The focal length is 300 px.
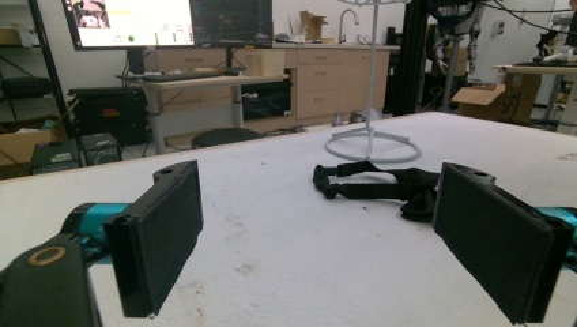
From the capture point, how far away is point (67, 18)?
1259mm

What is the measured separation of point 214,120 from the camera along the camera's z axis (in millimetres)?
2019

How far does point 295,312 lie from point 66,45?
3054mm

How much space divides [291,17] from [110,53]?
1.713 meters

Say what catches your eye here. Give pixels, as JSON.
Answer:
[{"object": "white wire rotating display stand", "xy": [370, 136]}]

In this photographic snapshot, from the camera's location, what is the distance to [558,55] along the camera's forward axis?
1.787 m

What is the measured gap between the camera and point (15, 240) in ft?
0.741

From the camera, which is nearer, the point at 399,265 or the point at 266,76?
the point at 399,265

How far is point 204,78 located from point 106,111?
128.0cm

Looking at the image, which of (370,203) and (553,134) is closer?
(370,203)

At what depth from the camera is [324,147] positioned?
44.2cm

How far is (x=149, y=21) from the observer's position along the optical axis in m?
1.484

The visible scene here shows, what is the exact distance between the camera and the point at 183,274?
0.190m

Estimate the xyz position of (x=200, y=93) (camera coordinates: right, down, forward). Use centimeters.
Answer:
(-72.7, -58.0, 243.6)

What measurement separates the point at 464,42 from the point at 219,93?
277.4 cm

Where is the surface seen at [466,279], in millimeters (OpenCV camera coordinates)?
(112, 74, 186)

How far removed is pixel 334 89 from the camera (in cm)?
303.9
